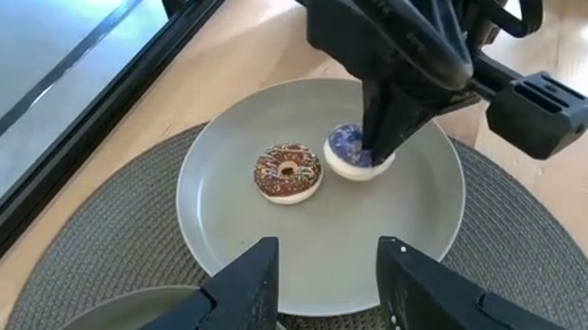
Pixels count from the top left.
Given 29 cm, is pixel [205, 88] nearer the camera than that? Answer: Nope
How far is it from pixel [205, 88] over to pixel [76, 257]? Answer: Around 18.2 cm.
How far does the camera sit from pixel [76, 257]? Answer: 29.0 cm, roughly.
